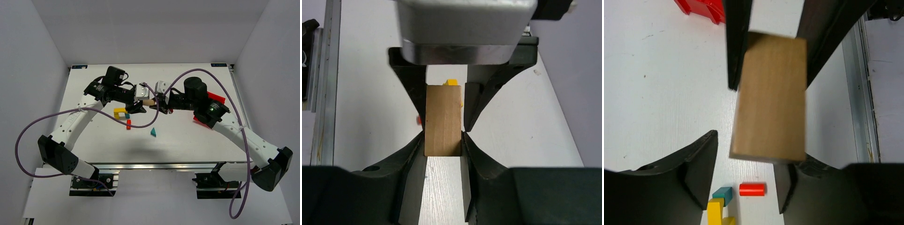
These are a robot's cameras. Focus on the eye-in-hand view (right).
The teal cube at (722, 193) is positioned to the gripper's left.
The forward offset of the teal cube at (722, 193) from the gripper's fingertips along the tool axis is 24 mm.
